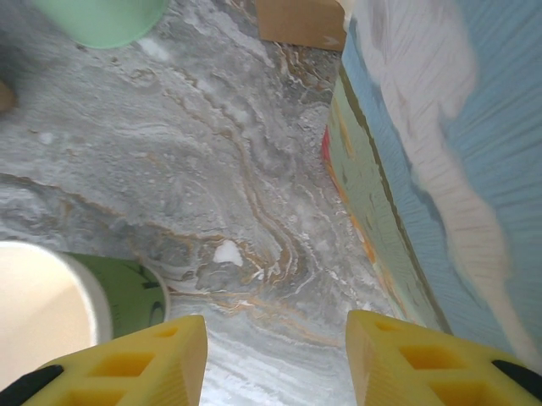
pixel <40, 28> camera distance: 28.4 cm.
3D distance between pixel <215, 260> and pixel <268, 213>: 5.2 cm.
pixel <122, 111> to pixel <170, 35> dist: 7.4 cm.
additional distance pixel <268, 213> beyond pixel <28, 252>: 10.5 cm.
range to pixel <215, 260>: 24.3 cm.
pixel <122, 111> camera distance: 26.6 cm.
